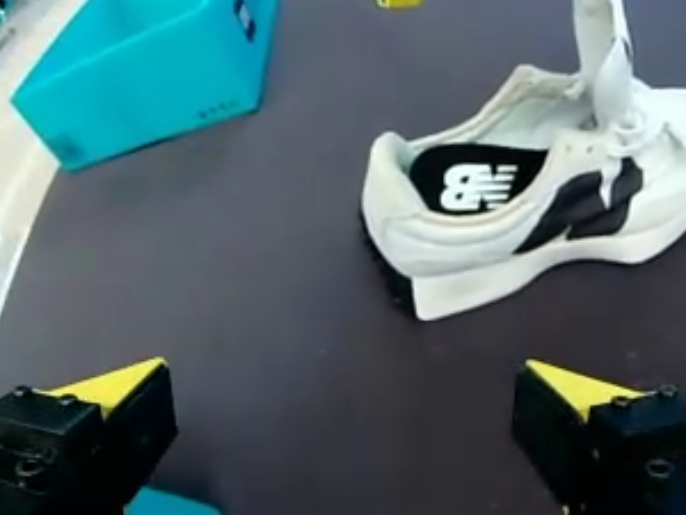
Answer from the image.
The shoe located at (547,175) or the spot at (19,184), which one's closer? The shoe located at (547,175).
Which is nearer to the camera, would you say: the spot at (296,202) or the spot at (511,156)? The spot at (511,156).
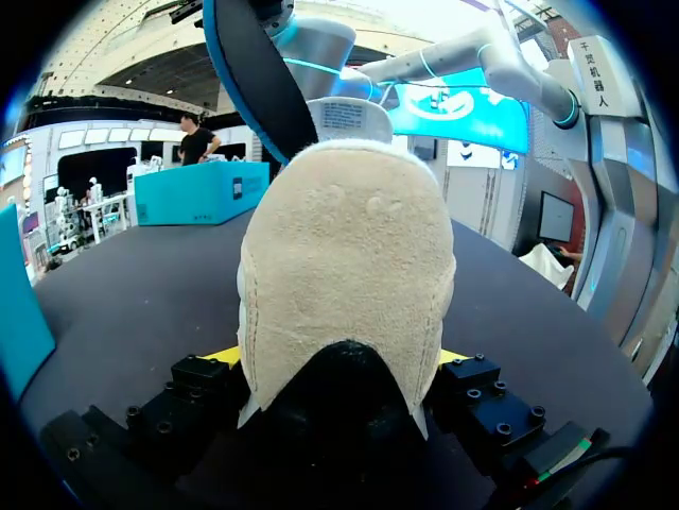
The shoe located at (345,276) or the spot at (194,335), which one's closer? The shoe located at (345,276).
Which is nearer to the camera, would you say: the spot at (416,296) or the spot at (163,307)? The spot at (416,296).
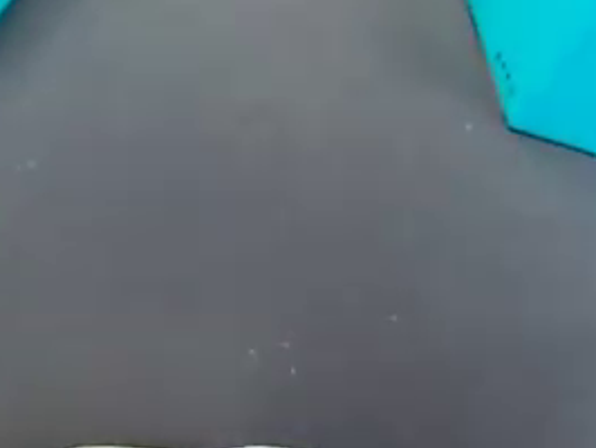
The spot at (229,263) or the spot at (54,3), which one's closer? The spot at (229,263).
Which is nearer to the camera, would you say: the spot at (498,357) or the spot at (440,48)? The spot at (498,357).
